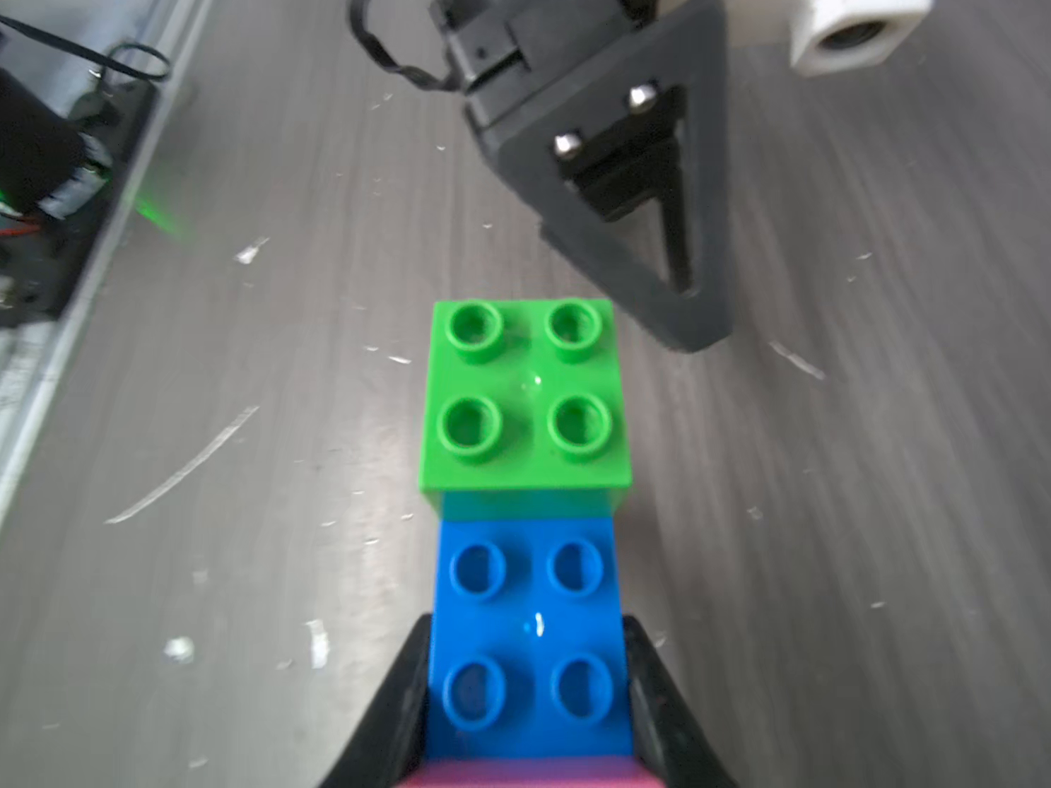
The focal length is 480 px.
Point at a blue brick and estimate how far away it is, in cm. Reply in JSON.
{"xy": [525, 651], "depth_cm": 7.5}
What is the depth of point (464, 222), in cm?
25.4
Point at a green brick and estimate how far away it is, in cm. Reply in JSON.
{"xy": [525, 418], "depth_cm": 7.8}
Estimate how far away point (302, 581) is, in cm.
19.2
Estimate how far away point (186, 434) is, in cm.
23.3
